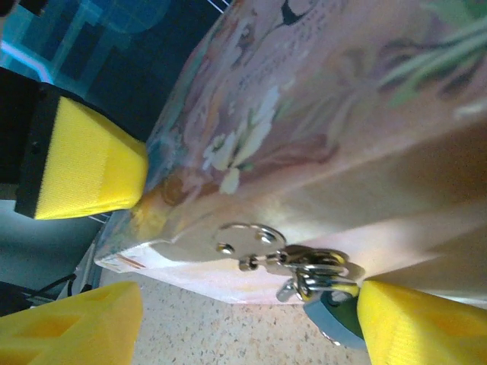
If this image were split down the middle into two tiles, which tile would lack the padlock at pixel (331, 326), right or left?
Left
If a laser pointer held at the hasp at pixel (247, 239) put its dot on the padlock at pixel (331, 326), in which direction across the image was it shining, right or left?
Right
